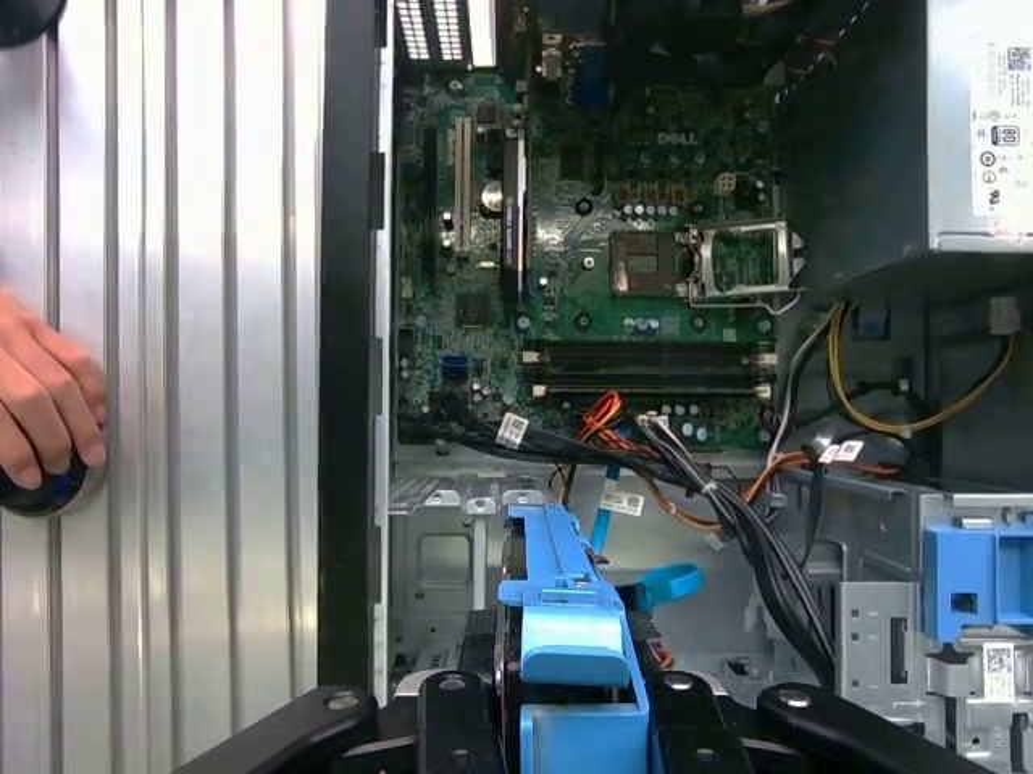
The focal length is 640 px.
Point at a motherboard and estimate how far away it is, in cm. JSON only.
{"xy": [589, 237], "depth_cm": 41.4}
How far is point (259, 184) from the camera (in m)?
0.431
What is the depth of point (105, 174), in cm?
42.8
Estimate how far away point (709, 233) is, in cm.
40.9
